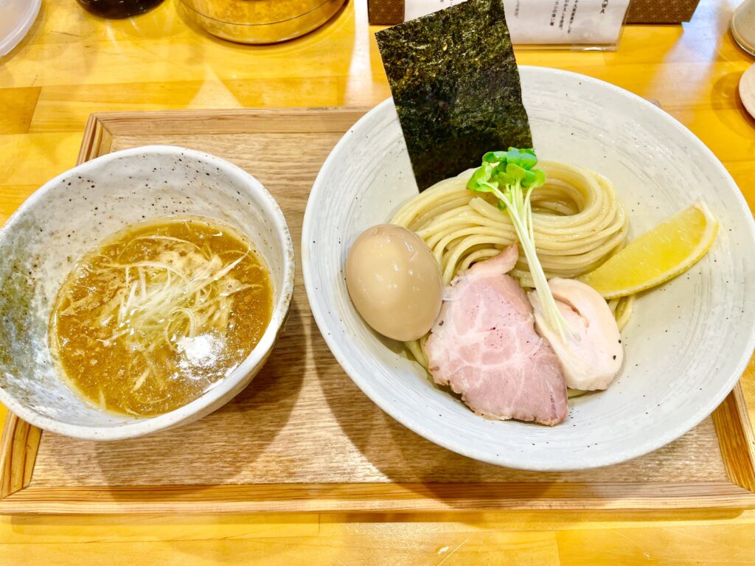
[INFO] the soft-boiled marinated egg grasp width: 0.04 m
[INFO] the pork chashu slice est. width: 0.05 m
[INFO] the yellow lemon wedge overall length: 0.07 m
